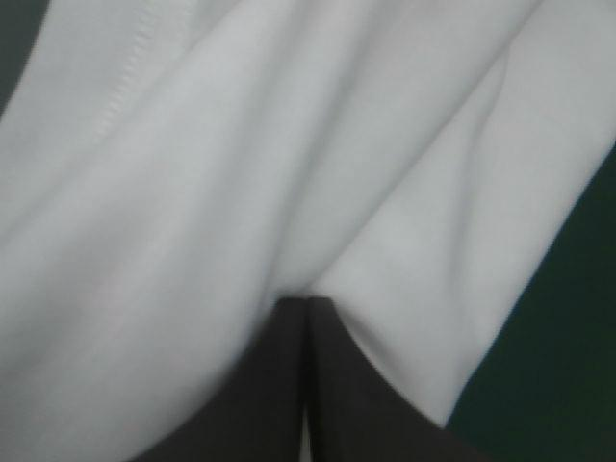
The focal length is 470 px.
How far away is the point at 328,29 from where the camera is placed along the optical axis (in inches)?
4.44

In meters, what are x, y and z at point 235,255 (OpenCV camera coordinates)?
(-0.015, 0.011, 0.106)

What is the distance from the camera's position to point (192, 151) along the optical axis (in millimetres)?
103

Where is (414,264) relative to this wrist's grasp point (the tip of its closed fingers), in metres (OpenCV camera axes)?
(0.028, -0.016, 0.007)

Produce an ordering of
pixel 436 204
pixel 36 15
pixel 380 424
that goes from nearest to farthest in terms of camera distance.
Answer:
pixel 380 424, pixel 36 15, pixel 436 204

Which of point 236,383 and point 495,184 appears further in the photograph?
point 495,184

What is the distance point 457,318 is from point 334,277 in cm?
4.0

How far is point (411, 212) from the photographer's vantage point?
129 mm

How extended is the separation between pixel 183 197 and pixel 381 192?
50 millimetres

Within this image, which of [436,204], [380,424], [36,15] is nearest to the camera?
[380,424]

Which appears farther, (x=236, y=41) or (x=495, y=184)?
(x=495, y=184)

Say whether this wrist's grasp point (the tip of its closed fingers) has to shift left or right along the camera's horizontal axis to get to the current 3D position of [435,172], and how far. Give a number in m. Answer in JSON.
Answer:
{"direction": "right", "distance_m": 0.035}

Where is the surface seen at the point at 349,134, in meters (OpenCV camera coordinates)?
(0.011, -0.018, 0.118)

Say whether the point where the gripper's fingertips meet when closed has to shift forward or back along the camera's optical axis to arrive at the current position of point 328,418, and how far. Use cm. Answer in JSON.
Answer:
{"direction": "back", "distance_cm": 4.9}

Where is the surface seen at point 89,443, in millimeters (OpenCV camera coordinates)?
(-43, 48, 97)

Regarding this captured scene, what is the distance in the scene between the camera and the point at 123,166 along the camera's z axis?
0.322ft

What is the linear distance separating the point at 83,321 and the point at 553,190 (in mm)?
136

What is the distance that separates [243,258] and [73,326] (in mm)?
36

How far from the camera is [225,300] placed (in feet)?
0.34

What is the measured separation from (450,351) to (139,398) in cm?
8.3

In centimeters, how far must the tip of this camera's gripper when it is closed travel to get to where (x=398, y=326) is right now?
2.4

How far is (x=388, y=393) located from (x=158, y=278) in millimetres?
52

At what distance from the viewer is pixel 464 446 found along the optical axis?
0.06 meters

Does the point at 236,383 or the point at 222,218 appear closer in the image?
the point at 236,383

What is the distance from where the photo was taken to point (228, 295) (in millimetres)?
105

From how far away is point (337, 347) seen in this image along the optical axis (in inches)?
3.57

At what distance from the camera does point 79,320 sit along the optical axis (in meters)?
0.10
